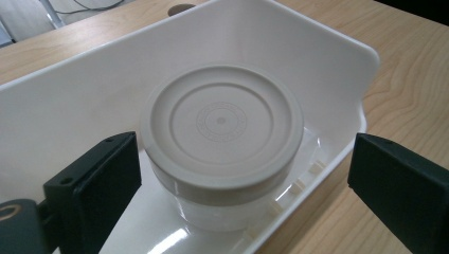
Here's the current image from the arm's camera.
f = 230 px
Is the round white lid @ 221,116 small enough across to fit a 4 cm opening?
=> no
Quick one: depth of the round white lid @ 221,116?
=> 11.8 cm
